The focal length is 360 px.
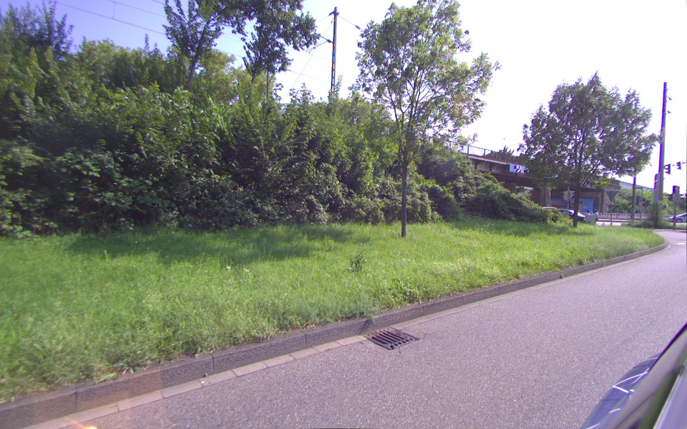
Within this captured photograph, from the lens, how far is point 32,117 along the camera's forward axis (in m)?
7.71

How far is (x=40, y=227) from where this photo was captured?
23.9 feet

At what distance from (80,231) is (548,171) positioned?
21.6 metres

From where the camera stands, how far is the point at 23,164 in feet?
23.8

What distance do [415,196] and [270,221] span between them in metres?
7.99

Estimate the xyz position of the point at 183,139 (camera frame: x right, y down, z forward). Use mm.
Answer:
(-4481, -1953, 10203)

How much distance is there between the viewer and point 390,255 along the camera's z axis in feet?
28.7

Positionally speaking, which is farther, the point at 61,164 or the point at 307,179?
the point at 307,179

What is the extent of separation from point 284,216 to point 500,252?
6488mm

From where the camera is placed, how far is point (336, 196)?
559 inches

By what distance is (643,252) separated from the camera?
493 inches

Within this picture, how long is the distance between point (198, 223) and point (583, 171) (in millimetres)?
21004

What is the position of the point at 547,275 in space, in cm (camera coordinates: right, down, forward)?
(448, 135, 762)

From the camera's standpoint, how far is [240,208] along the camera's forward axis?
32.7 feet

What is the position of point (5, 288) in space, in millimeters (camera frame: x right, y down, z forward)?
(-4014, 901, 4275)

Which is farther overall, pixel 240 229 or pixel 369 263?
pixel 240 229

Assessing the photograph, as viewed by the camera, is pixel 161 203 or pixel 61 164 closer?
pixel 61 164

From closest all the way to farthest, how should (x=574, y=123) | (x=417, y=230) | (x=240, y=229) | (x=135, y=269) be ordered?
(x=135, y=269)
(x=240, y=229)
(x=417, y=230)
(x=574, y=123)

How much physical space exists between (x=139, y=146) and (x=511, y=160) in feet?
135

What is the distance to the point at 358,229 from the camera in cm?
1214

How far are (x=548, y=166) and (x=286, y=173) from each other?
1542 cm

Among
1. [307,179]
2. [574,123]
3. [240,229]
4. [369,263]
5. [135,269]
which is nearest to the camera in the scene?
[135,269]

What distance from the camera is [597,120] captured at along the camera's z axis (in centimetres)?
1861
